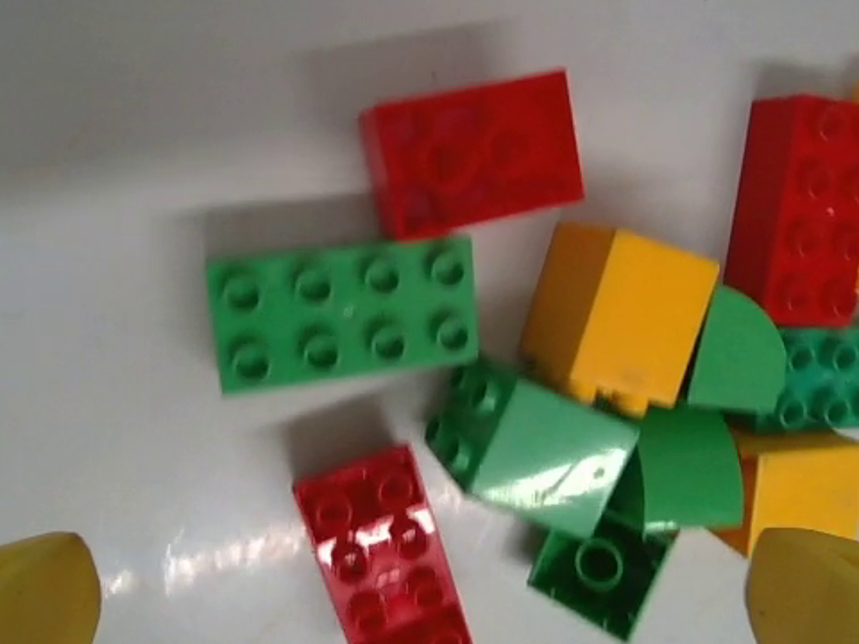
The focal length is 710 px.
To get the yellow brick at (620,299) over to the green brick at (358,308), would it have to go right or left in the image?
left
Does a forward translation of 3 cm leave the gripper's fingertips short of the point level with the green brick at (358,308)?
yes
